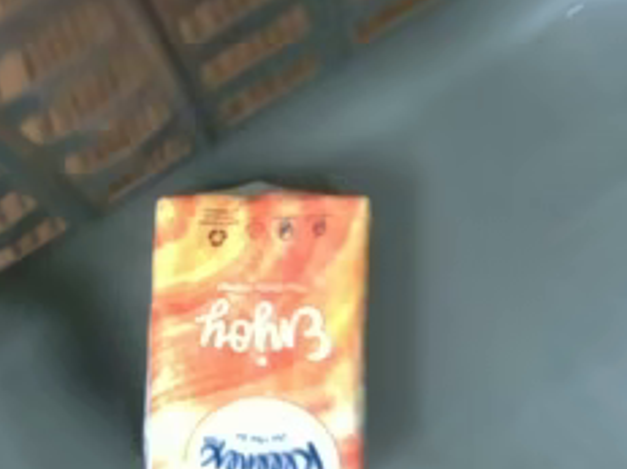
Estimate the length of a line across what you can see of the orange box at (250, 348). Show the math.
Real size: about 5.0 cm
Edge pixels: (149, 346), (361, 351)
Size in the image = sqrt((361 - 149)^2 + (351 - 346)^2) = 212 px
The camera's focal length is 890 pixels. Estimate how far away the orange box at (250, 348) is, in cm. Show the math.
Distance = focal length * real size / size in the image = 890 * 5.0 / 212 = 21.0 cm
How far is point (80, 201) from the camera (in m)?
0.211
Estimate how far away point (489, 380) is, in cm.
22.9
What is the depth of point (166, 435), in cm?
20.8
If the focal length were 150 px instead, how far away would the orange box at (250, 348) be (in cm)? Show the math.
Distance = focal length * real size / size in the image = 150 * 5.0 / 212 = 3.5 cm
